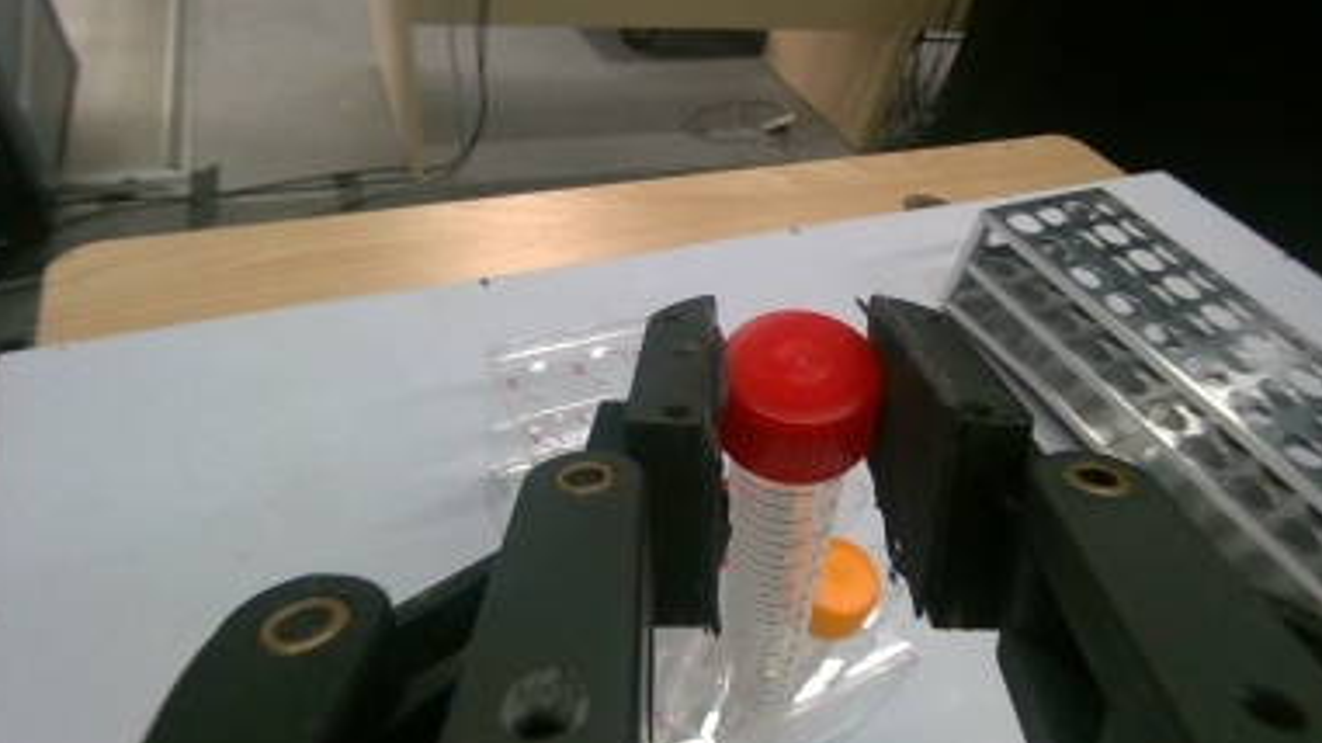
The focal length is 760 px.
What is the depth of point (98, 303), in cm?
37.0
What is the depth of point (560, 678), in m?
0.049
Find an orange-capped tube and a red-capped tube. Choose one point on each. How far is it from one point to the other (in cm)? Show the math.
Orange-capped tube: at (841, 591), depth ≈ 16.8 cm
Red-capped tube: at (796, 456), depth ≈ 9.7 cm
Difference across the image ≈ 4.4 cm
Depth difference = 16.8 − 9.7 = 7.1 cm
Straight-line distance = √(difference across the image² + depth difference²) = √(4.4² + 7.1²) = 8.4 cm
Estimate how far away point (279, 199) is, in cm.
149.5
